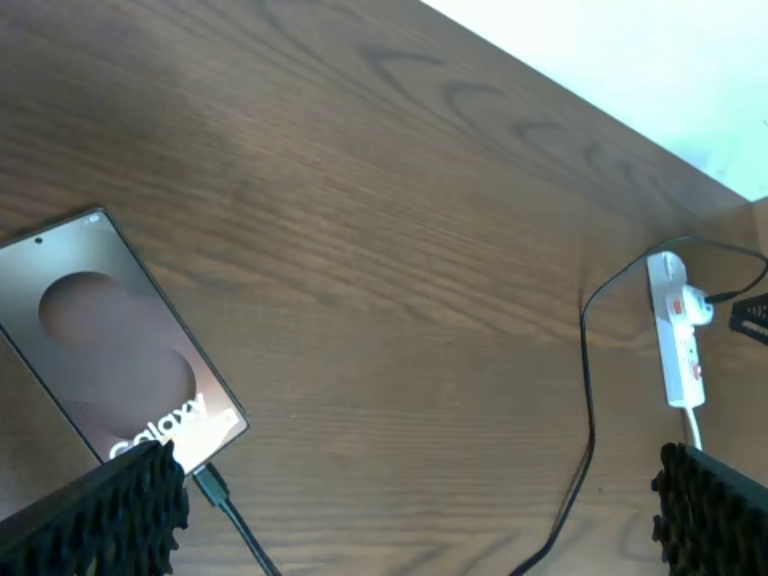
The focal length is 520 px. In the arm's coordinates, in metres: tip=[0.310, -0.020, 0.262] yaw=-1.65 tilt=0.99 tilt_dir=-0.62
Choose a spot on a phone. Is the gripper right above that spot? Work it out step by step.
Phone: at (64, 287)
Where the gripper would land: (137, 472)
Gap right in the image: about -0.056 m
Gap up in the image: about 0.097 m
Image right, in the arm's axes = (cos(yaw), sin(yaw)) = (cos(-1.65), sin(-1.65)) = (-0.079, -0.997)
Image up, in the arm's axes = (-sin(yaw), cos(yaw)) = (0.997, -0.079)
Move = gap right * image right + gap up * image up = -0.056 * (-0.079, -0.997) + 0.097 * (0.997, -0.079) = (0.101, 0.048) m
Goal = tip + move = (0.310, -0.020) + (0.101, 0.048) = (0.411, 0.028) m
Length of the move = sqrt(0.101^2 + 0.048^2) = 0.112 m
Lined up (within 0.02 m)? 0.112 >= 0.02, so no
